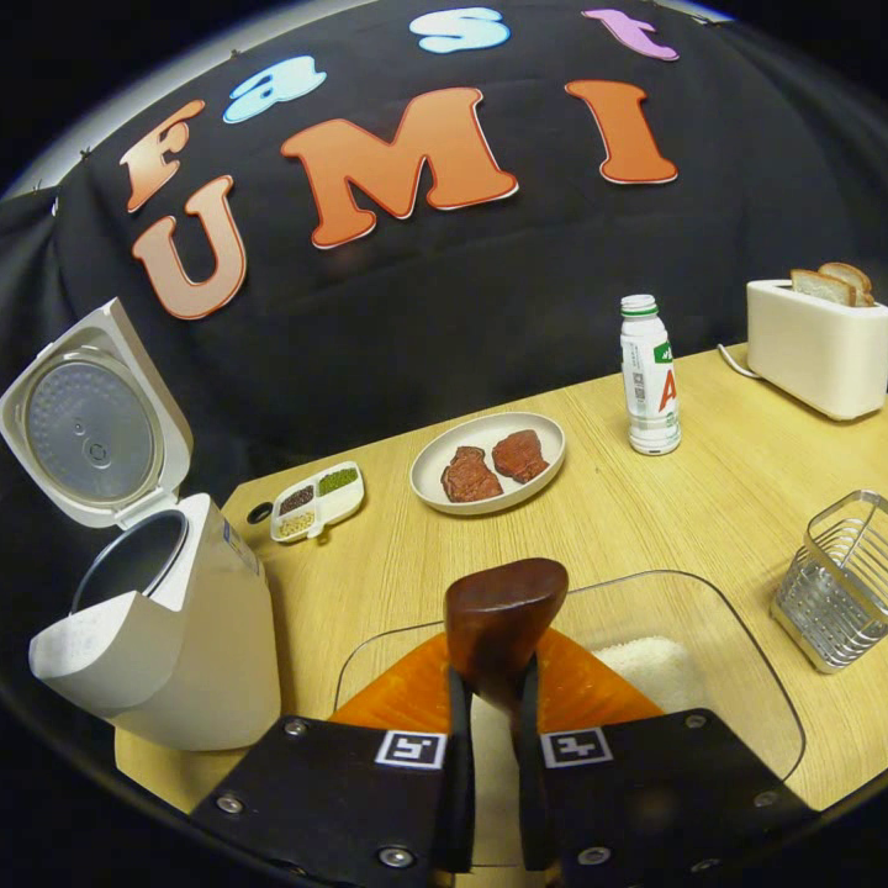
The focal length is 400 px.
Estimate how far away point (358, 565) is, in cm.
40.5
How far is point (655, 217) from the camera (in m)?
0.527
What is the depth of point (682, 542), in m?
0.304
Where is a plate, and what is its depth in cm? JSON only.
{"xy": [477, 433], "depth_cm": 55.2}
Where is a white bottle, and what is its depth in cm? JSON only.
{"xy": [648, 349], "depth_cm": 35.0}
